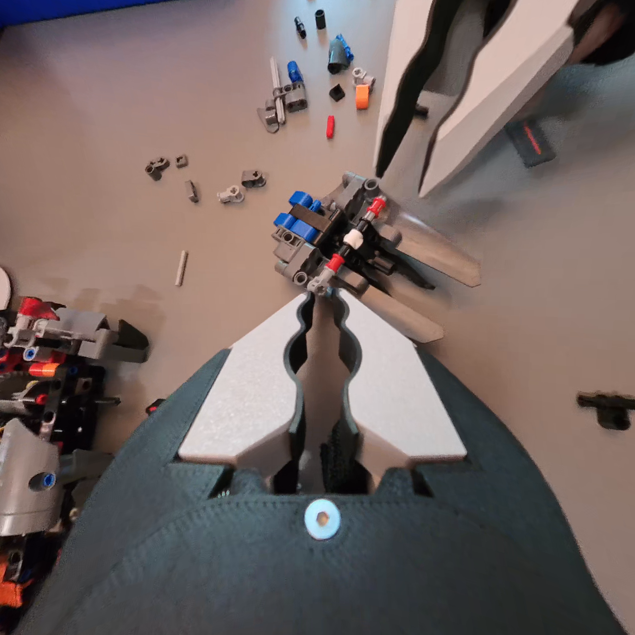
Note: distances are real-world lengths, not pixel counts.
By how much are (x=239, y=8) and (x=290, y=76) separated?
0.11m

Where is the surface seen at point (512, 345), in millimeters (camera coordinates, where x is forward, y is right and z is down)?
(145, 102, 15)

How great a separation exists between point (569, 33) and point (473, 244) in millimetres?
87

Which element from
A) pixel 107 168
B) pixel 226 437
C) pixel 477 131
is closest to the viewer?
pixel 226 437

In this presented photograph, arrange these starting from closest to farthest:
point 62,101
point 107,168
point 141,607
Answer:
point 141,607, point 107,168, point 62,101

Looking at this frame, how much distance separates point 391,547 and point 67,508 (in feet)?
0.60

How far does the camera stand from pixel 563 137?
16.6 centimetres

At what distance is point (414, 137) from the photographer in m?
0.18

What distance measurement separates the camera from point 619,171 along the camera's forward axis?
0.16 meters

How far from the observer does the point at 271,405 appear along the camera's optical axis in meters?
0.07

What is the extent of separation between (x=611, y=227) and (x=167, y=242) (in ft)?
0.87

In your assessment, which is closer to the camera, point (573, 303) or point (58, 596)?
point (58, 596)

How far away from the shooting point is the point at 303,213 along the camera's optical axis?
15.4 centimetres

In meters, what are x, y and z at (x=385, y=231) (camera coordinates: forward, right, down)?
(0.145, 0.035, -0.044)

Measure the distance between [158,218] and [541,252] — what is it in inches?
9.56

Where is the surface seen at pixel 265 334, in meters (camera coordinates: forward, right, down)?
(0.101, -0.018, 0.006)

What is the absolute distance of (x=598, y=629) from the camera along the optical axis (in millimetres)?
39

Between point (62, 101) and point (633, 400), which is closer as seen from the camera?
point (633, 400)

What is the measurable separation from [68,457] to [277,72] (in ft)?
0.90

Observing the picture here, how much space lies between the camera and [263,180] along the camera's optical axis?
0.630ft

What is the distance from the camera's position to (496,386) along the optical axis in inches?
5.59

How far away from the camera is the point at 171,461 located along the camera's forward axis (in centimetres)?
6.2

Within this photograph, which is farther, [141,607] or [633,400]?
[633,400]
